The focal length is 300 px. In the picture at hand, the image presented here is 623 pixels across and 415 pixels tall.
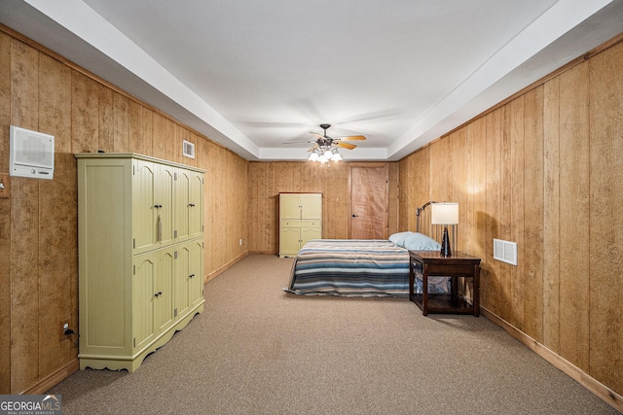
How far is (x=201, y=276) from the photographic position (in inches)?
137

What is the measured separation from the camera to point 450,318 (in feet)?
10.8

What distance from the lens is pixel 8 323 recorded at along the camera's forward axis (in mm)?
1801

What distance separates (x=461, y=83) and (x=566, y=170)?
144 cm

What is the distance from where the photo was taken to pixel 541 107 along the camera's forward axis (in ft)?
8.29

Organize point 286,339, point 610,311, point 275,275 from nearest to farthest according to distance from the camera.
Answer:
1. point 610,311
2. point 286,339
3. point 275,275

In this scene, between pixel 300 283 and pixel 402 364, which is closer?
pixel 402 364

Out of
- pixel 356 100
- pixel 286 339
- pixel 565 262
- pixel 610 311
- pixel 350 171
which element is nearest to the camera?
pixel 610 311

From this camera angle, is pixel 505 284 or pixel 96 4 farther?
pixel 505 284

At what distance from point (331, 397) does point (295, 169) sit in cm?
590

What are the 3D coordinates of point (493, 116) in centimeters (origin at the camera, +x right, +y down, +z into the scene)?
(196, -99, 325)

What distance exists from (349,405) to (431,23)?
8.62ft

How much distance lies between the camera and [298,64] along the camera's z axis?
9.09 ft

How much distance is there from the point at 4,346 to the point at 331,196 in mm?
6181

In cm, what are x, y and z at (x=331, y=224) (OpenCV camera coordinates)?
(49, 41, 745)

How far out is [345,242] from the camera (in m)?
5.23

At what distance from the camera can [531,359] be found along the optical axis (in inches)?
95.3

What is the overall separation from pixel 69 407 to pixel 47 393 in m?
0.32

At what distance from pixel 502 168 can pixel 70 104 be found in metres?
3.86

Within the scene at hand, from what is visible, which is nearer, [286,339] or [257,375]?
[257,375]

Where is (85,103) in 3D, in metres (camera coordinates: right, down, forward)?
(-1.80, -0.83, 2.39)

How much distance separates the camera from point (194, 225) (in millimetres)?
3262

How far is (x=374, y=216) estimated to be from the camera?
737 cm
